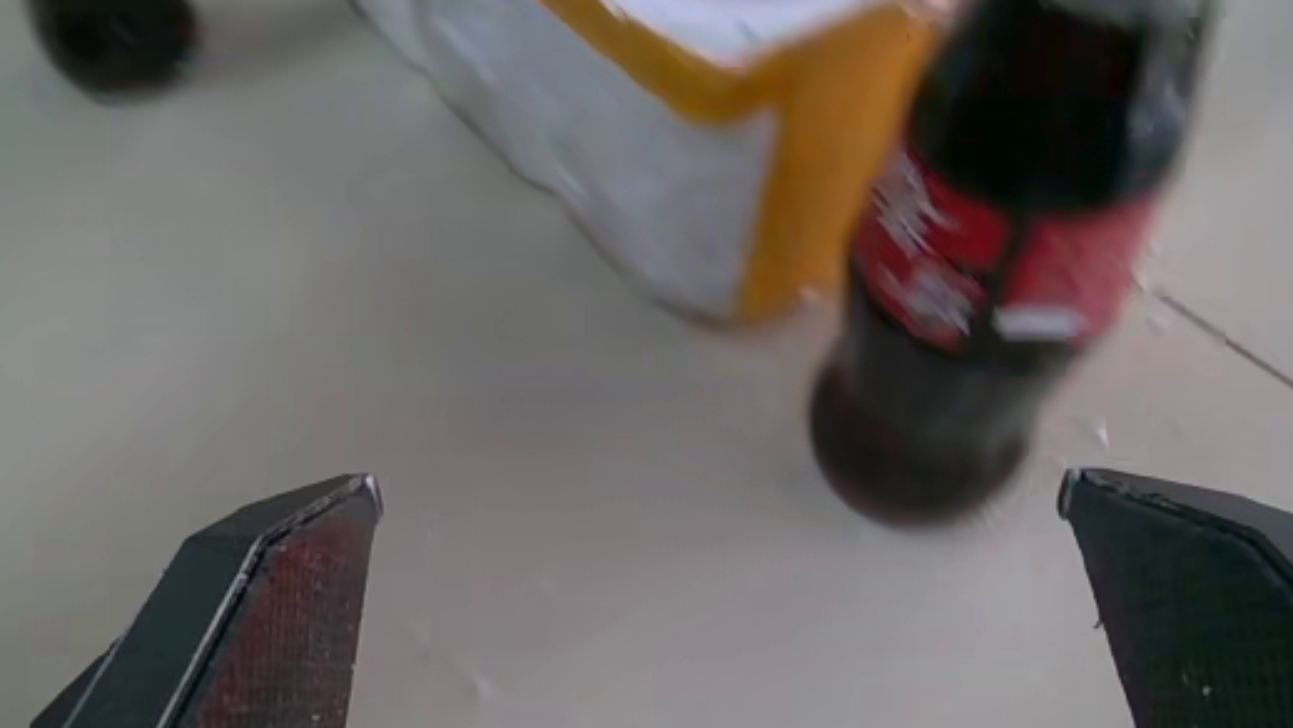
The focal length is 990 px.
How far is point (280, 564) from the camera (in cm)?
7.7
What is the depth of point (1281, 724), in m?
0.069
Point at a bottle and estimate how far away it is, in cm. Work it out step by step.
Pixel: (1000, 233)
Edges: (898, 148), (1142, 241)
Size in pixels = √((1142 - 898)² + (241 - 148)²) = 261 px
True size ≈ 4.9 cm
Distance = focal length × true size / size in pixels = 990 × 4.9 / 261 = 18.6 cm
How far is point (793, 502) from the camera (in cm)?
27.5
